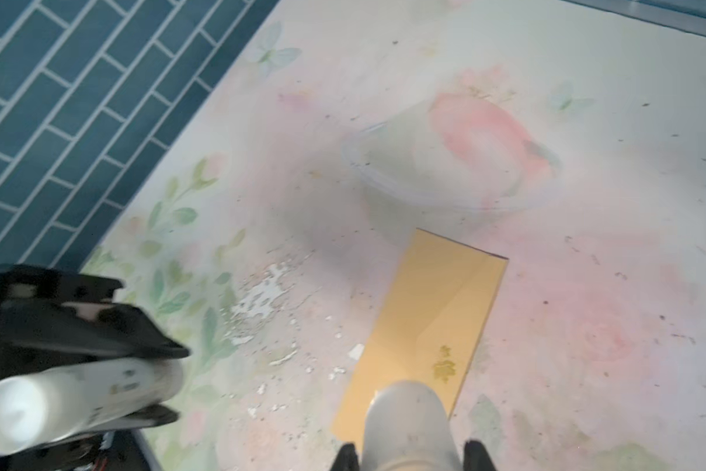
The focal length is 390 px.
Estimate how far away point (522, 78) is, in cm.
46.6
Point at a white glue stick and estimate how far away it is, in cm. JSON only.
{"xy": [32, 409], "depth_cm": 13.7}
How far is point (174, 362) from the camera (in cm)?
21.3
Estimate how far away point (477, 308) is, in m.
0.397
